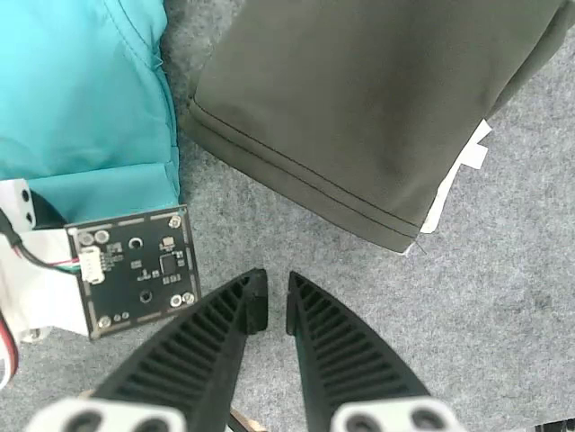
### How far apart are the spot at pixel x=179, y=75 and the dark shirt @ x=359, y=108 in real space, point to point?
Looks like 4.3 inches.

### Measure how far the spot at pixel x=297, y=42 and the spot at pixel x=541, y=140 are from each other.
About 7.0 inches apart.

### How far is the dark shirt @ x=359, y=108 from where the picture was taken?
It's roughly 8.5 inches from the lens.

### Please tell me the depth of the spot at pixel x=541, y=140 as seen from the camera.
I'd say 10.7 inches.

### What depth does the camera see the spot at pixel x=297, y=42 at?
It's about 8.1 inches away.

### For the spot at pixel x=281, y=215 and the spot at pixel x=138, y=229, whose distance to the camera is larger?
I think the spot at pixel x=281, y=215.

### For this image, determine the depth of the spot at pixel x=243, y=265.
10.4 inches or so.

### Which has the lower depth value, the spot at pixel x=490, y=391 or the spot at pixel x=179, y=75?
That's the spot at pixel x=179, y=75.

